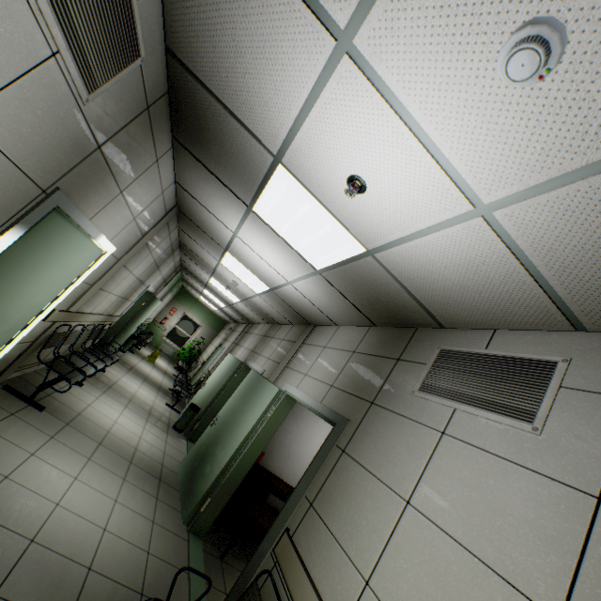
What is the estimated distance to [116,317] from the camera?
7.00m

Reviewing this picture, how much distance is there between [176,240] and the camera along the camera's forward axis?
6492 millimetres

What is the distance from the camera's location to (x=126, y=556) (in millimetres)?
2809

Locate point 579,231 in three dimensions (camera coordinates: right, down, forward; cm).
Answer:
(121, -30, 130)

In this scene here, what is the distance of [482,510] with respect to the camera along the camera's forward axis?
154cm

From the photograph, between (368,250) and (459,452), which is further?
(368,250)

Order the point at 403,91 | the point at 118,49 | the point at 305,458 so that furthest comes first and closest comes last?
the point at 305,458
the point at 118,49
the point at 403,91

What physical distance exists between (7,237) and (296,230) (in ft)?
7.03

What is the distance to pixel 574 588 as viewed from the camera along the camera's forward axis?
3.75 feet

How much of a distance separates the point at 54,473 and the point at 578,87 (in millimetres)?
4757

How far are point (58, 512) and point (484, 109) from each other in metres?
4.25

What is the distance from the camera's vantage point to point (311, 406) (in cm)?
349

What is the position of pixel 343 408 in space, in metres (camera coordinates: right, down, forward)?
(0.43, 1.10, 3.04)

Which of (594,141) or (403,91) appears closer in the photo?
(594,141)

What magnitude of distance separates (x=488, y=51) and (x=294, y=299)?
394 centimetres

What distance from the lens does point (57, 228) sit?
247 cm

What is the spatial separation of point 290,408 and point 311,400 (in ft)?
2.82

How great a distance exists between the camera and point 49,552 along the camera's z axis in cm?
234

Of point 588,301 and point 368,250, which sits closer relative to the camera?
point 588,301

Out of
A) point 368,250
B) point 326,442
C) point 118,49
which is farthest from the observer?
point 326,442

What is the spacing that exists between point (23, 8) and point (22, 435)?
389 cm

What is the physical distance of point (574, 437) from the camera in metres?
1.45

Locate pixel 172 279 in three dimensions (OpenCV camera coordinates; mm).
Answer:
(-4309, -710, 10102)
